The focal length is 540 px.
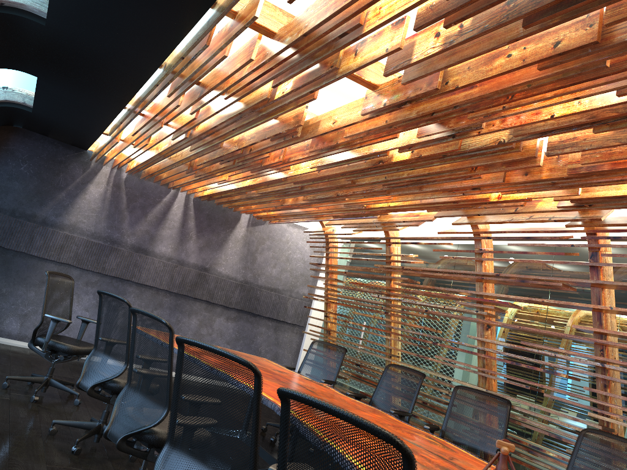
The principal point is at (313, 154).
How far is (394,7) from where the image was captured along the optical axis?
103 inches

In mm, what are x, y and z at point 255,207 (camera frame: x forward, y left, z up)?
(8849, 964, -878)

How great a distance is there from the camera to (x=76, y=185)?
8.57 metres

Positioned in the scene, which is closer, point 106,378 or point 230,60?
point 230,60

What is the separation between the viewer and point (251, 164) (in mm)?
6161

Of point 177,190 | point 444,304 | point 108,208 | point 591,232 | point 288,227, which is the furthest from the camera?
point 288,227

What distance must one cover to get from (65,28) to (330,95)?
2439mm

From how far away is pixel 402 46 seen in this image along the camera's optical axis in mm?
2883

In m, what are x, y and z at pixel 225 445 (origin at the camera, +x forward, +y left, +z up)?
(2.39, 0.39, -1.29)

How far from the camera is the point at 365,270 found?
25.0ft

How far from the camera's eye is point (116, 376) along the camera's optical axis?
442cm

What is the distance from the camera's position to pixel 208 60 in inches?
144

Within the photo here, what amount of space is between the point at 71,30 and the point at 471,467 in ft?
13.8

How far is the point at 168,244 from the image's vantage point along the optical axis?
9134 mm

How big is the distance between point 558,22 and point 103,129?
5.89 m

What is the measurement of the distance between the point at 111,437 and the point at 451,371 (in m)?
5.02

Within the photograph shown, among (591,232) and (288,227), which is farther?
(288,227)

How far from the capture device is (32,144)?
8.34 metres

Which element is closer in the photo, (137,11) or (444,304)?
(137,11)

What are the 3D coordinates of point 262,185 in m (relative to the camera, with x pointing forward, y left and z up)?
(7.14, 0.67, -0.42)

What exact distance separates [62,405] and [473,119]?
195 inches

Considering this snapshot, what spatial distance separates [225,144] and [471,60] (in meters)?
3.59

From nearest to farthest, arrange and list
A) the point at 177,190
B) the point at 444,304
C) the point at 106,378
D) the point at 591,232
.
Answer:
the point at 106,378 → the point at 591,232 → the point at 444,304 → the point at 177,190
